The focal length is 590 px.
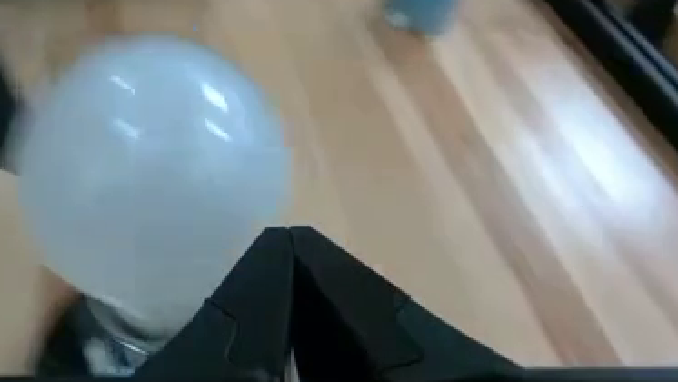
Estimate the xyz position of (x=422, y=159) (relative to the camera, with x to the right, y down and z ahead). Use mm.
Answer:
(41, -17, 313)

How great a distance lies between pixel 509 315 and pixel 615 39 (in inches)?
8.06

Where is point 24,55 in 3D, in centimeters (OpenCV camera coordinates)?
(-17.6, -7.5, 30.6)

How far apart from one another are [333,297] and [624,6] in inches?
16.11

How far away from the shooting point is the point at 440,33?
0.38 metres

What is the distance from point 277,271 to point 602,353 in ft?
0.72

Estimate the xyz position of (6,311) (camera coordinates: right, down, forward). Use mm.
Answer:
(-132, 49, 221)

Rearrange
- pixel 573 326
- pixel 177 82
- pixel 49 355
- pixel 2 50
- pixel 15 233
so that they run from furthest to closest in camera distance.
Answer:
pixel 2 50
pixel 573 326
pixel 15 233
pixel 49 355
pixel 177 82

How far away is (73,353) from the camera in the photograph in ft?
0.69

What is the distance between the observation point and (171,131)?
0.371 feet

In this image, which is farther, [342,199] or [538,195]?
[538,195]

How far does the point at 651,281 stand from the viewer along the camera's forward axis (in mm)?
294

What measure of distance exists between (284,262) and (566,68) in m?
0.34

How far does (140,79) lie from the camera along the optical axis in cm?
11.5

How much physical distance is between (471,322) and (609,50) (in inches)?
8.46

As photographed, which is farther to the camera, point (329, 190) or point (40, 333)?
point (329, 190)

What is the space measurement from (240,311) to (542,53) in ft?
1.18

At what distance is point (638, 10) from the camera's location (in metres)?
0.41

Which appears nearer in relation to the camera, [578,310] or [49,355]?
[49,355]

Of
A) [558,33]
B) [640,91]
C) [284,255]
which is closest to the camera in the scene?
[284,255]

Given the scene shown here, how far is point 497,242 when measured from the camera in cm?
29.0

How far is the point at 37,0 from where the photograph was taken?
33.5 centimetres

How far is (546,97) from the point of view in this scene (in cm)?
36.2
